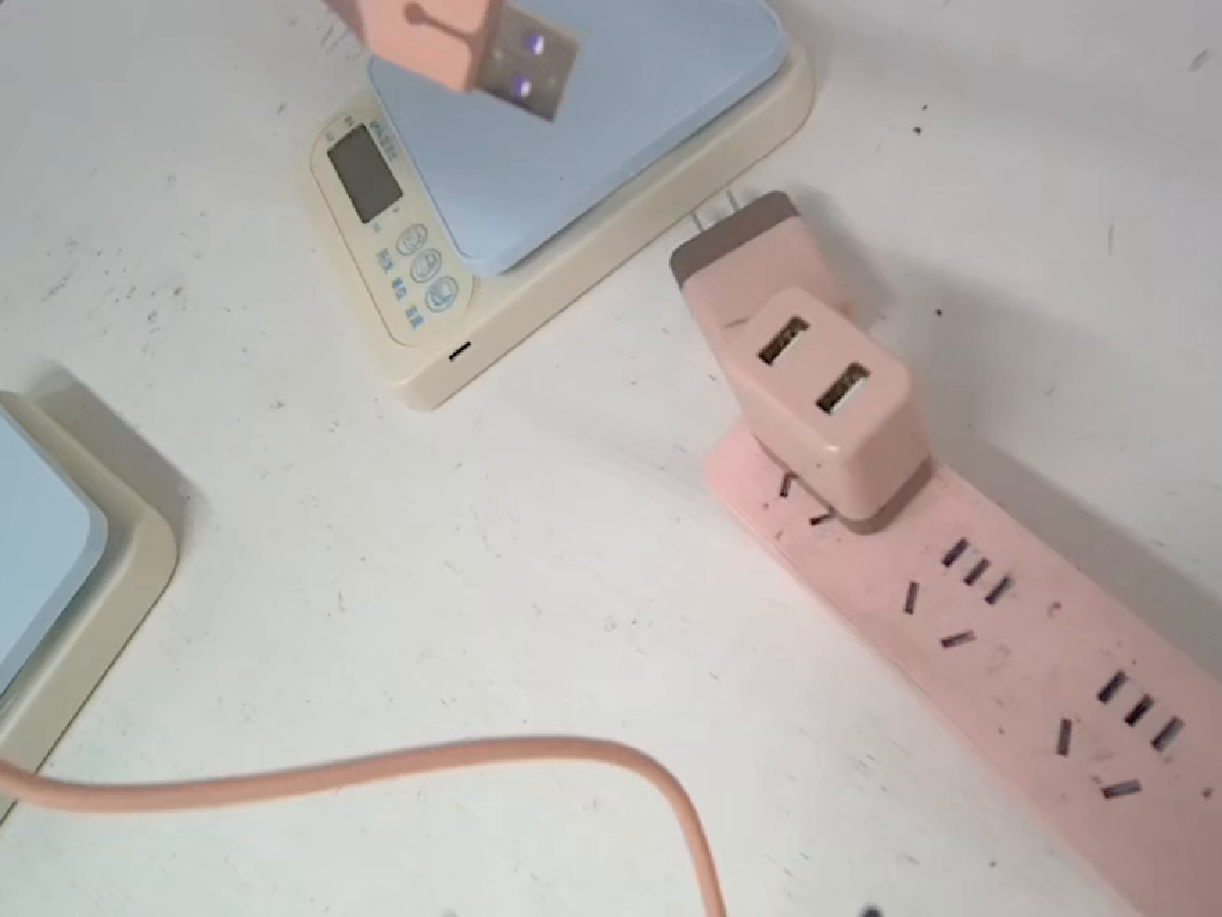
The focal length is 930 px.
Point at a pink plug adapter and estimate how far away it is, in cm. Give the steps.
Pixel: (829, 391)
Opposite edges: (743, 412), (860, 331)
Size in pixels = √((860 − 743)² + (412 − 331)²) = 142 px
Physical size ≈ 3.0 cm
Depth = focal length × physical size ÷ size in pixels = 930 × 3.0 ÷ 142 = 19.6 cm
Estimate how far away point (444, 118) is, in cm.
33.3
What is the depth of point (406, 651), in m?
0.293
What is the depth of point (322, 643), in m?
0.305
